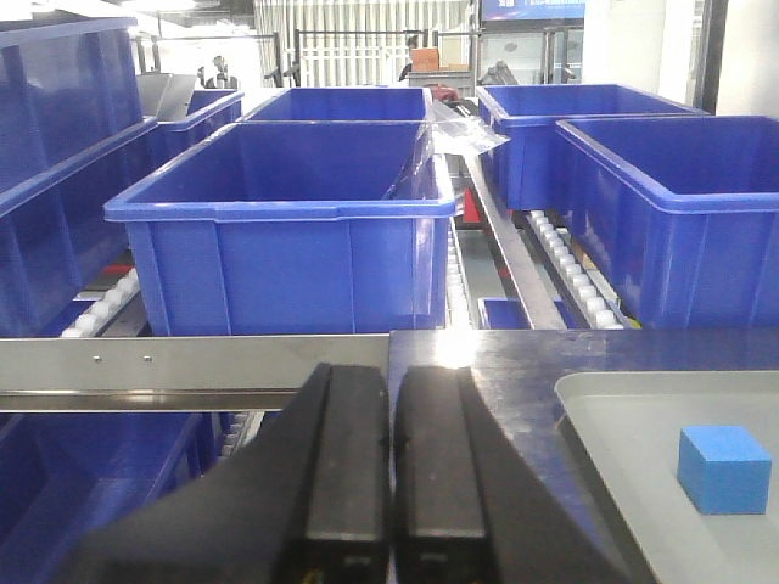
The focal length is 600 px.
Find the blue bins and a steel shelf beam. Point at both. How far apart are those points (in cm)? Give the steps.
Blue bins: at (293, 232), depth ≈ 59.9 cm
Steel shelf beam: at (184, 358), depth ≈ 65.6 cm
Gap across the image ≈ 18.3 cm
Depth gap = 65.6 − 59.9 = 5.7 cm
Distance = √(gap across the image² + depth gap²) = √(18.3² + 5.7²) = 19.2 cm
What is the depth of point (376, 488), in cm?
8.1
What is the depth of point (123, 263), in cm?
91.5
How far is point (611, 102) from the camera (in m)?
1.337
